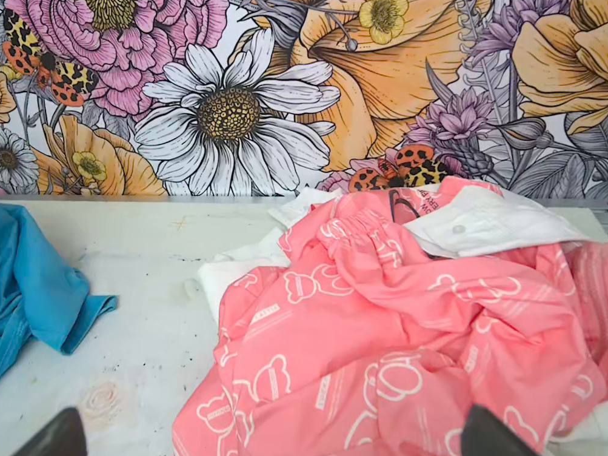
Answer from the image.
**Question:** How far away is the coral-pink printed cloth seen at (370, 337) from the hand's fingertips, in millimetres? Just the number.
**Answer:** 222

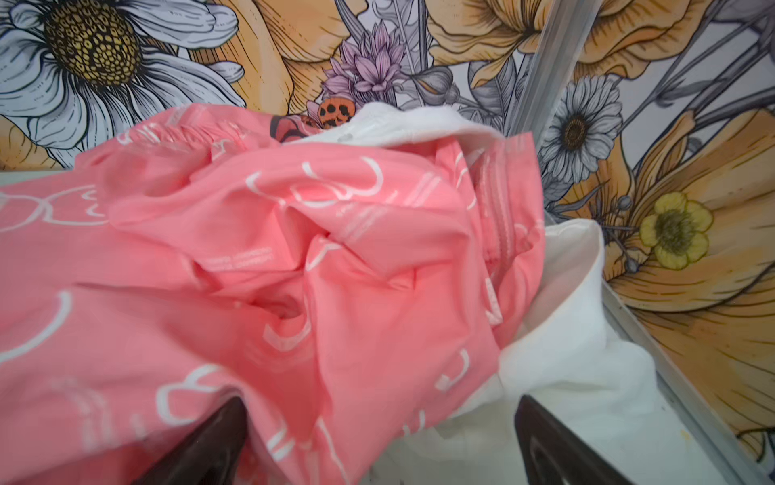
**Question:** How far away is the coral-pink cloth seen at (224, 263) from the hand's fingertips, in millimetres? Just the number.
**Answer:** 78

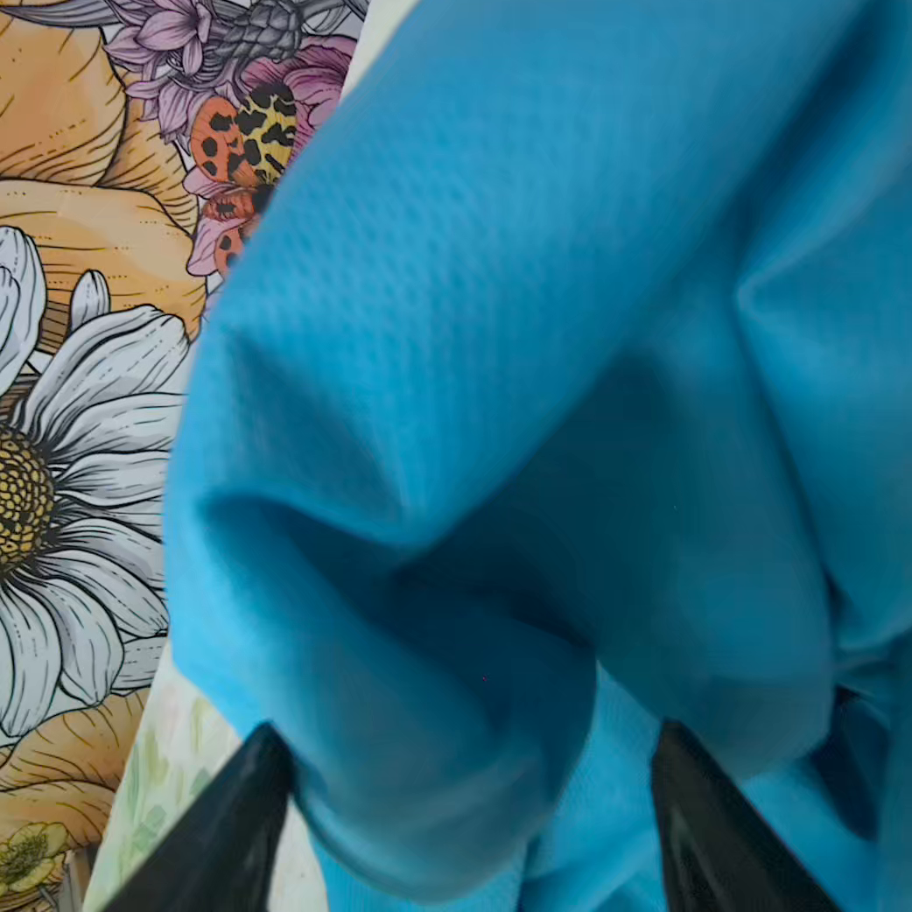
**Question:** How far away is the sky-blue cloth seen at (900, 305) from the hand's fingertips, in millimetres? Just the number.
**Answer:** 84

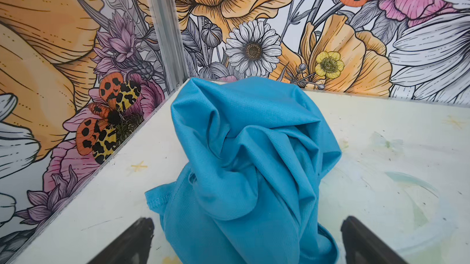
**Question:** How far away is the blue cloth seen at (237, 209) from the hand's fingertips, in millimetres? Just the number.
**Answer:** 54

